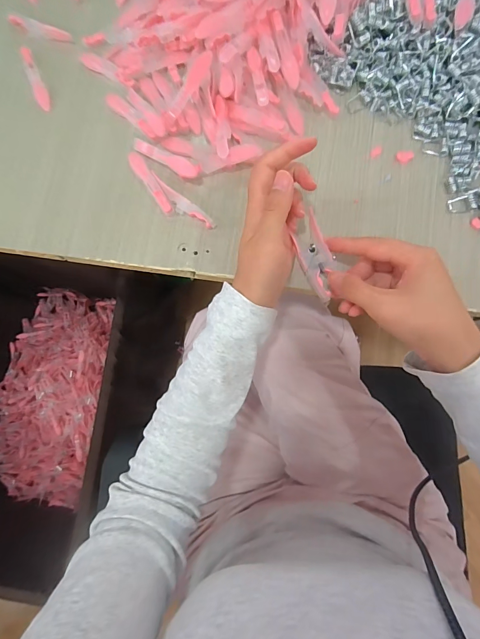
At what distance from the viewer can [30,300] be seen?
985 mm

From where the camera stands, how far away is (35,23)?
0.363 m

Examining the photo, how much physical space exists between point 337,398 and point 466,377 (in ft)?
0.537

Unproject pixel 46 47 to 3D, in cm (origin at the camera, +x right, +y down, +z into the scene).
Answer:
(-20.5, -28.8, 35.6)

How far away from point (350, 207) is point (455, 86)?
138 mm

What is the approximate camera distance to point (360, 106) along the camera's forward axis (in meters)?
0.326

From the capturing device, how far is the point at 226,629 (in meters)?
0.183

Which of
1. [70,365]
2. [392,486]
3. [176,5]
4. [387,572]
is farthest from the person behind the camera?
[70,365]

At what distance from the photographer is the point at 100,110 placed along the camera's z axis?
34.1cm

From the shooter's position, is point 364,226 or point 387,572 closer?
point 387,572

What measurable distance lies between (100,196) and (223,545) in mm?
393

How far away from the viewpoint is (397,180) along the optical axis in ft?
1.029

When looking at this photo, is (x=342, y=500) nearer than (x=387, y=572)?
No

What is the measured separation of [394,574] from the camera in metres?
0.214

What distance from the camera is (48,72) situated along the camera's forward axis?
0.352 m

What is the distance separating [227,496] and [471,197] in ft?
1.419

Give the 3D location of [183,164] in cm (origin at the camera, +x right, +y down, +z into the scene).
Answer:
(-5.3, -14.4, 31.3)

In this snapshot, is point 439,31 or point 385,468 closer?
point 439,31

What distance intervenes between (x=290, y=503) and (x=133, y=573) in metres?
0.220

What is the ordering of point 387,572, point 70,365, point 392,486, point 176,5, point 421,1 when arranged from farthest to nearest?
point 70,365, point 392,486, point 176,5, point 421,1, point 387,572

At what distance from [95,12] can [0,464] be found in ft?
3.369

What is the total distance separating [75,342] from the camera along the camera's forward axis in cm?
92.3

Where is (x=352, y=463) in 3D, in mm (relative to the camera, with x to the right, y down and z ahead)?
(126, 162, 379)
